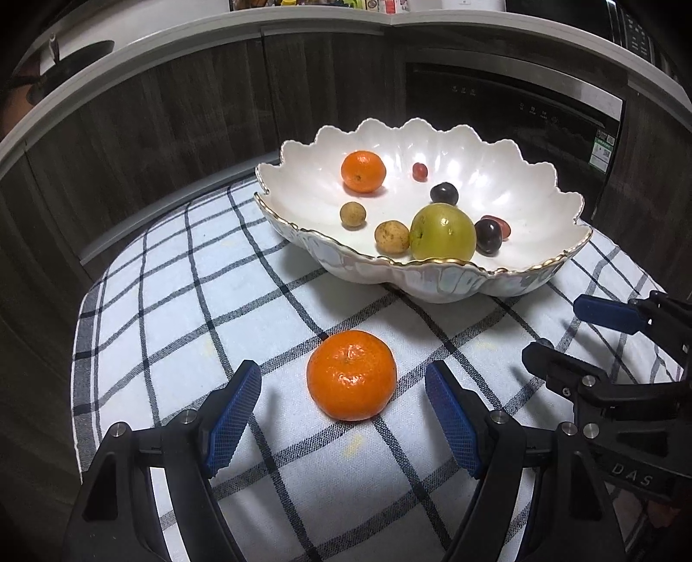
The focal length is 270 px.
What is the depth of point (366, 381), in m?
0.112
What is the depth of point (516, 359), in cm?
13.9
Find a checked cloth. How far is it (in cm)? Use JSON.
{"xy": [181, 276], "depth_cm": 21.0}
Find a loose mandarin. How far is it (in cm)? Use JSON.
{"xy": [351, 375], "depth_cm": 11.2}
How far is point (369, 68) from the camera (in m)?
0.541
